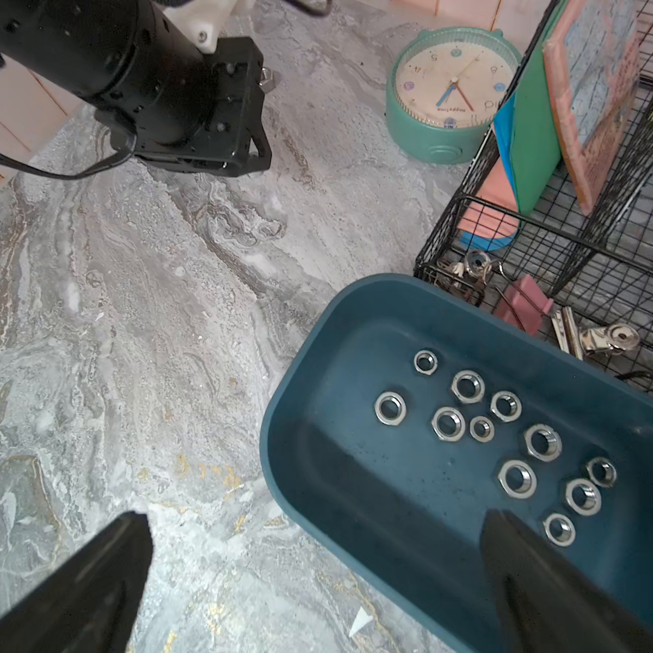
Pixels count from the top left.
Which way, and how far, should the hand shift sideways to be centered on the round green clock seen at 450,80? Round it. right: 12 cm
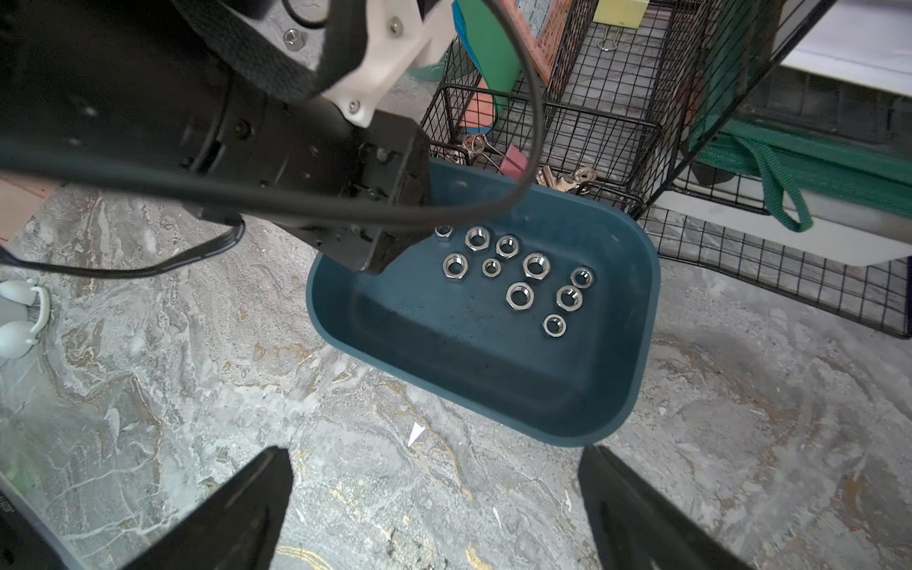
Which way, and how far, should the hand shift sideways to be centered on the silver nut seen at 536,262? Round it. right: 9 cm
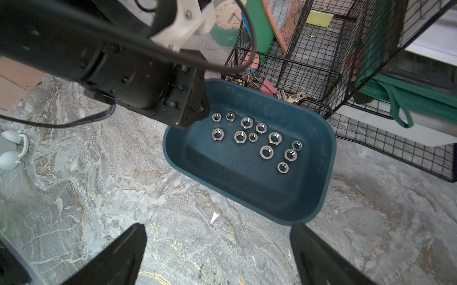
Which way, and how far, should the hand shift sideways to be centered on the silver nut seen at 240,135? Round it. right: 4 cm
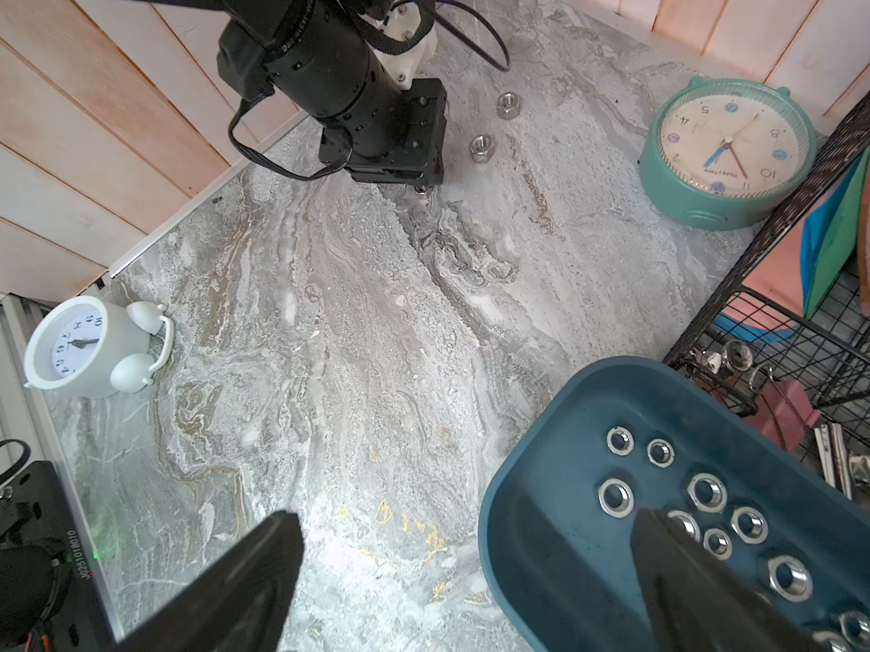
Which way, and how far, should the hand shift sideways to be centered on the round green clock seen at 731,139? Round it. right: 22 cm
